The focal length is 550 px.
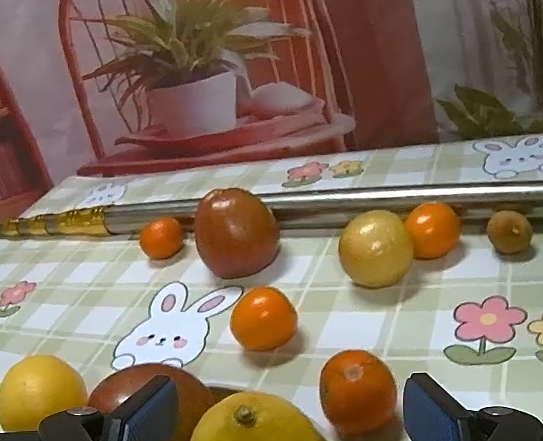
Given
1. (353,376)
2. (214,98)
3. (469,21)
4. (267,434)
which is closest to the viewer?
(267,434)

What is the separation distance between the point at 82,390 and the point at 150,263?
17.2cm

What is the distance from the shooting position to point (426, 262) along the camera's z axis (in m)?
0.343

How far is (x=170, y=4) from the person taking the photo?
0.700 metres

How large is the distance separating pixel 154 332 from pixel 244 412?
189 millimetres

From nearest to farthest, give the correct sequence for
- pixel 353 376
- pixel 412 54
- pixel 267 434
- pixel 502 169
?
pixel 267 434, pixel 353 376, pixel 502 169, pixel 412 54

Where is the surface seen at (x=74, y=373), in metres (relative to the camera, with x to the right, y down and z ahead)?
(-0.113, 0.085, 0.291)

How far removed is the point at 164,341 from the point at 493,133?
515 mm

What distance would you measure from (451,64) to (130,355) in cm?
52.1

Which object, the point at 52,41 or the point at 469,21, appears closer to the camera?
the point at 469,21

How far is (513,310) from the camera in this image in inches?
11.00

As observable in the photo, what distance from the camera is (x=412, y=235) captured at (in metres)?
0.335

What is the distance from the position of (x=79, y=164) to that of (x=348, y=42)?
19.06 inches

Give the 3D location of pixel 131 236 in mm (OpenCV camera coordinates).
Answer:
(-131, 14, 505)

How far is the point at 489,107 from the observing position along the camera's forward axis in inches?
25.92

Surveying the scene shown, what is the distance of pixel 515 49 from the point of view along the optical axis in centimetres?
60.7

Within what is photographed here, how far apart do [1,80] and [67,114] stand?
141 mm

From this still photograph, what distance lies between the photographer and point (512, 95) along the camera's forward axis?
2.098ft

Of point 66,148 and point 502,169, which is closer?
point 502,169

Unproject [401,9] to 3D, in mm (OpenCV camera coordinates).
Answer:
(156, -260, 629)

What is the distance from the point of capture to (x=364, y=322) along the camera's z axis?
0.311 m

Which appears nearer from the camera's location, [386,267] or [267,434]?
[267,434]

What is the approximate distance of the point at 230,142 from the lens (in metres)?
0.789
